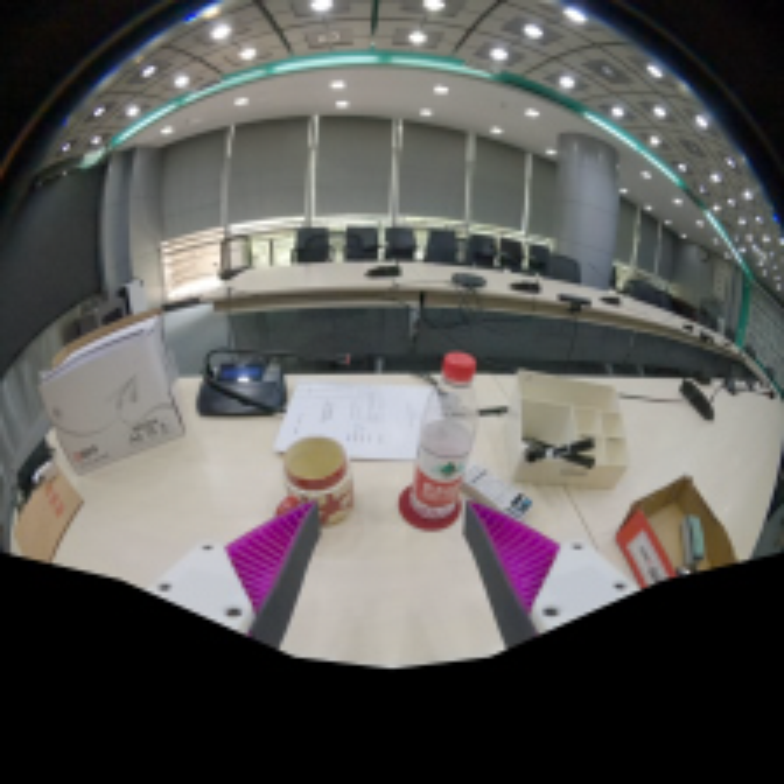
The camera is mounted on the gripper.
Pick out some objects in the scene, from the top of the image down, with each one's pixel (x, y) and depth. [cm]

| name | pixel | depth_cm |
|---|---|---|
| black office chair | [313, 243] | 396.4 |
| black office chair | [362, 243] | 414.8 |
| black office chair | [400, 243] | 446.3 |
| black office chair | [439, 246] | 445.6 |
| black office chair | [481, 250] | 477.8 |
| black office chair | [512, 253] | 506.0 |
| black office chair | [537, 257] | 507.6 |
| black office chair | [561, 267] | 285.4 |
| beige compartment organizer | [547, 407] | 48.3 |
| clear plastic bottle | [449, 418] | 30.2 |
| white paper sheet | [369, 421] | 55.6 |
| red round coaster | [407, 509] | 40.4 |

